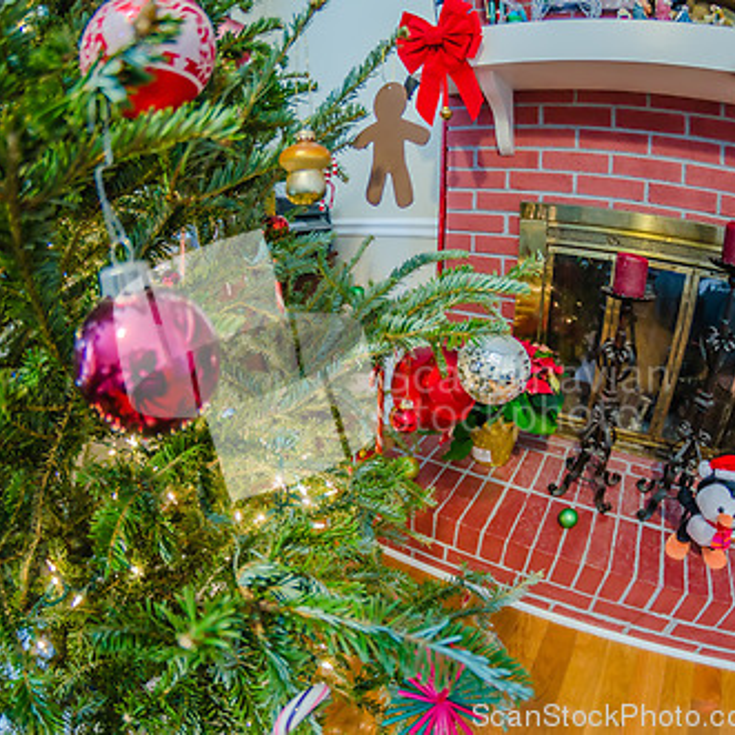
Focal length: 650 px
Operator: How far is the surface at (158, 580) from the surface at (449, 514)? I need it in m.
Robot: 0.678 m
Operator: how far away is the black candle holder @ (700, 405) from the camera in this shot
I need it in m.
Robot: 1.097 m
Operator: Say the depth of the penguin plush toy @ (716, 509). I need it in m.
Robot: 1.026 m
